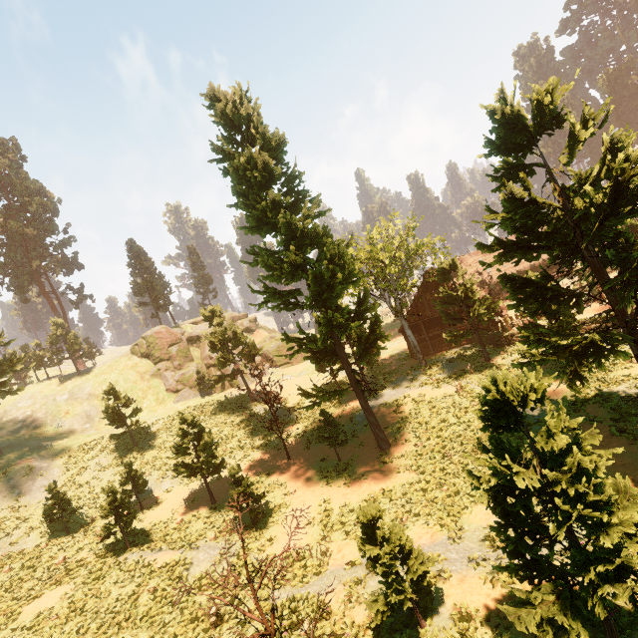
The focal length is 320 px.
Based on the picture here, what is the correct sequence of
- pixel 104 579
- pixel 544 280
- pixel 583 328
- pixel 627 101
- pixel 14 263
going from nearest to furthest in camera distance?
pixel 544 280
pixel 104 579
pixel 583 328
pixel 14 263
pixel 627 101

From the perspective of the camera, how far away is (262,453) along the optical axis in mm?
26078

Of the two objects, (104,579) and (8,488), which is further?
(8,488)

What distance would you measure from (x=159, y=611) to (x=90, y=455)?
21.9 m

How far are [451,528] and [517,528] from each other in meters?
7.32

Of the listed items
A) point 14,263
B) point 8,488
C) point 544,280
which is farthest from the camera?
point 14,263

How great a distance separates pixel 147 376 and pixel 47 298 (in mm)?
26857

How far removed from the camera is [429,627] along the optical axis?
8.60 metres

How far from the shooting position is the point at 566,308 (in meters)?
12.5

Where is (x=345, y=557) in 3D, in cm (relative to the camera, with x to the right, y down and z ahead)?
(112, 1011, 1351)

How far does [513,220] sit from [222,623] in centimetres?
1898

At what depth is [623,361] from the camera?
685 inches

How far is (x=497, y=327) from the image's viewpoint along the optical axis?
29.9m

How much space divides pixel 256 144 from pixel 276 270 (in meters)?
8.20

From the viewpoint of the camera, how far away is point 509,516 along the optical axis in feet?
22.1

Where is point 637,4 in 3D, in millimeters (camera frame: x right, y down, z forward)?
(70702, -69817, 70812)

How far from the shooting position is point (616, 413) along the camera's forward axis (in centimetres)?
1413

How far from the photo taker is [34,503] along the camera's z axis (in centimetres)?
2420

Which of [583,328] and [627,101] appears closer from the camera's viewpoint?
[583,328]

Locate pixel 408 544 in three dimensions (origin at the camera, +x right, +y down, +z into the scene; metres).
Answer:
(2.46, 6.22, 8.79)

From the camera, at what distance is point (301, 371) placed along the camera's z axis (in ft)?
148

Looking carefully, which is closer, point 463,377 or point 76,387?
point 463,377

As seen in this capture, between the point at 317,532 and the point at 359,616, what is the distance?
6311 millimetres
